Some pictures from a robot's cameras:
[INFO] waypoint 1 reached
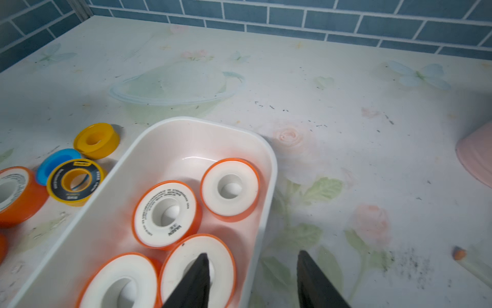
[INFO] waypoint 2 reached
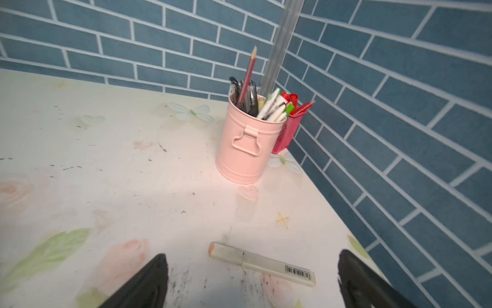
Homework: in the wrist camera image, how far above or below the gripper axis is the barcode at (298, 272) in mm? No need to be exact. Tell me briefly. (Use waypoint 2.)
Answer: Just 122 mm down.
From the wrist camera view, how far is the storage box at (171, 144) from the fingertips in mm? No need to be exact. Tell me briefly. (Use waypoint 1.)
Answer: It measures 189 mm.
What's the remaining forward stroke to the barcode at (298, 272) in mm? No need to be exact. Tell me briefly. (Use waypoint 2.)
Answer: 71 mm from the fingertips.
